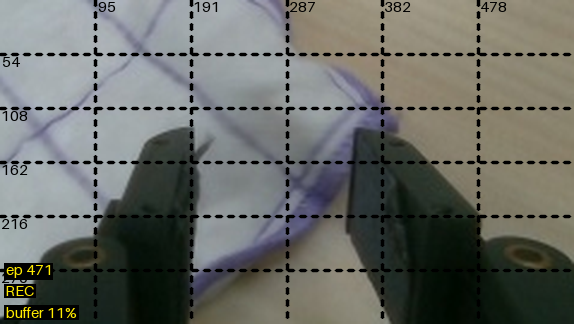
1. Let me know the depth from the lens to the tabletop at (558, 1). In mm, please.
190 mm
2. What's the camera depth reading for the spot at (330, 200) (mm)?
154 mm
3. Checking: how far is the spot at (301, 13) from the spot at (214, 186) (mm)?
72 mm
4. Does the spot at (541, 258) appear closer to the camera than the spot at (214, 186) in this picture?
Yes
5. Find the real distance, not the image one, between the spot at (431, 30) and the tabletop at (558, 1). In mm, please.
47 mm
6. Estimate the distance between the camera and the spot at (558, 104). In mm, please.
173 mm
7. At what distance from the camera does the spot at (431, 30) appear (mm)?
182 mm
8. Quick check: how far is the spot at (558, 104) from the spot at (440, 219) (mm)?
120 mm
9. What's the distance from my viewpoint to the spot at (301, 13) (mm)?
182 mm
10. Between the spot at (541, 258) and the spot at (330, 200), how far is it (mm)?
84 mm
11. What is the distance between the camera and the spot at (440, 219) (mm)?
74 mm
